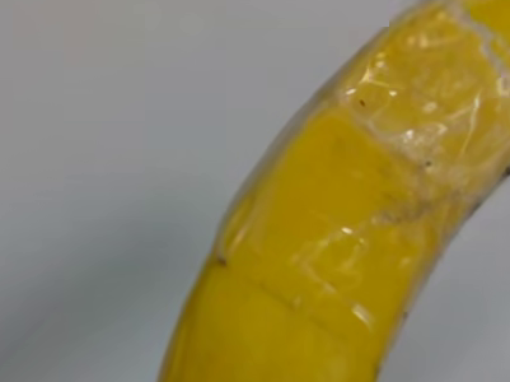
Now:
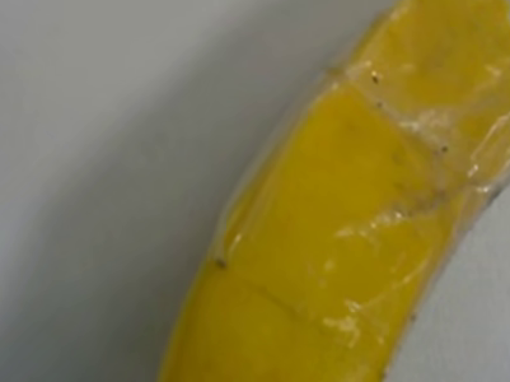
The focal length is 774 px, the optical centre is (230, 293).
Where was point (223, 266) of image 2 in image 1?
moved
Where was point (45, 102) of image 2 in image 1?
out of view
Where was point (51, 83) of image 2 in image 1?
out of view
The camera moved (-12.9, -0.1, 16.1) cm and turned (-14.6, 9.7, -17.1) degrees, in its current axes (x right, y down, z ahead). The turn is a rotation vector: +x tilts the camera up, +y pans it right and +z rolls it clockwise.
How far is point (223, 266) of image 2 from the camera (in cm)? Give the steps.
In image 1: it moved, so can't triangulate
Estimated depth ≈ 9.7 cm
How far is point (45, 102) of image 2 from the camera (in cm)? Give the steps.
In image 1: out of view, so can't triangulate
Estimated depth ≈ 13.0 cm
